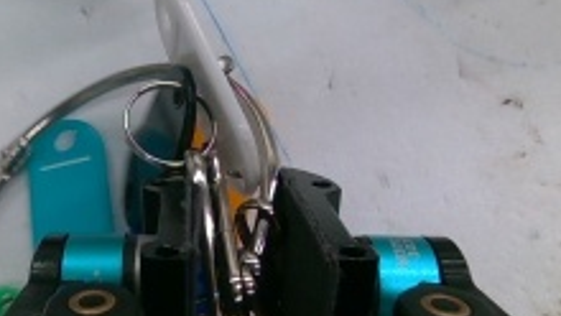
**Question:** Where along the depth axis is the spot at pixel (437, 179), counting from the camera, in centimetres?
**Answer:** 15.1 cm

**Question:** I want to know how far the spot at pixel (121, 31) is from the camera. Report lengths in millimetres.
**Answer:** 156 mm

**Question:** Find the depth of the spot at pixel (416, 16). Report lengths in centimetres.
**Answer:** 16.6 cm

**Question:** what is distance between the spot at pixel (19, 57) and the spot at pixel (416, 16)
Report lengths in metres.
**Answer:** 0.114 m

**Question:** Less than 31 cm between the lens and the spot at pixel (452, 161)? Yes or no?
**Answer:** yes

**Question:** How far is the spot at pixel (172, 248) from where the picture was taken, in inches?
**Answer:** 3.1 in

